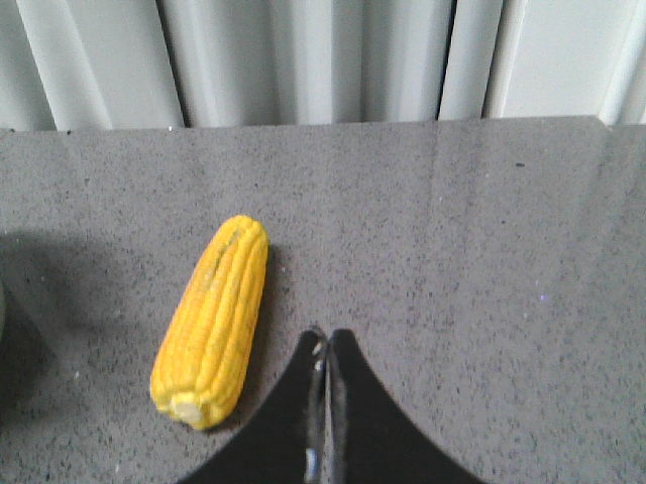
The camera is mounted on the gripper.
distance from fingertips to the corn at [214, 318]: 7.0 inches
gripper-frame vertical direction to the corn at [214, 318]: down
